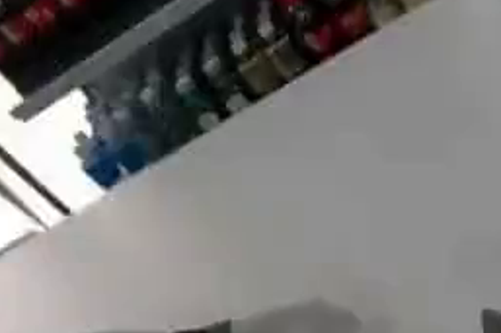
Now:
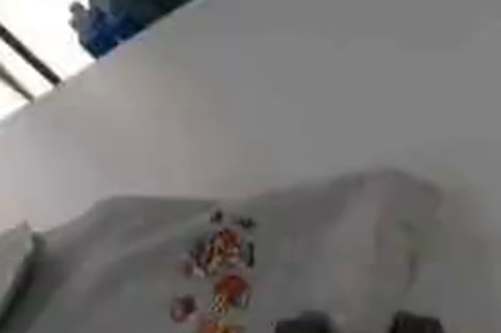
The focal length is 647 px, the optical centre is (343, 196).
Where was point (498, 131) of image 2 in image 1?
[416, 273]
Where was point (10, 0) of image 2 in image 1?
[20, 131]
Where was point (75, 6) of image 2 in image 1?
[79, 135]
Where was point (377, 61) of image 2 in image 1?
[327, 210]
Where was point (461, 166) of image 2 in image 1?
[387, 303]
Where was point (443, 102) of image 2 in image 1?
[376, 247]
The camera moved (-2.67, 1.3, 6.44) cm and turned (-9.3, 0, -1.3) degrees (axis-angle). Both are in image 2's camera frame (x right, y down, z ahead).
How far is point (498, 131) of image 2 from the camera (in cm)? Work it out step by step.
In image 1: (416, 273)
Lens distortion: small
Corrected for the turn = (416, 273) rotated by (9.3, 0, 1.3) degrees = (415, 169)
Shift in x = 415 - 498 = -83 px
Pixels from centre = 415 - 343 = 72 px
Depth = (focal length * move right - pixels from centre * move ahead) / shift = (647 * (-2.67) - 72 * 6.44) / (-83) = (-1727.49 - 463.68) / (-83) = -2191.17 / (-83) = 26.4 cm
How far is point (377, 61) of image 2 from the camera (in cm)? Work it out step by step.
In image 1: (327, 210)
Lens distortion: small
Corrected for the turn = (327, 210) rotated by (9.3, 0, 1.3) degrees = (328, 104)
Shift in x = 328 - 377 = -49 px
Pixels from centre = 328 - 343 = -15 px
Depth = (focal length * move right - pixels from centre * move ahead) / shift = (647 * (-2.67) - (-15) * 6.44) / (-49) = (-1727.49 - (-96.6)) / (-49) = -1630.89 / (-49) = 33.3 cm
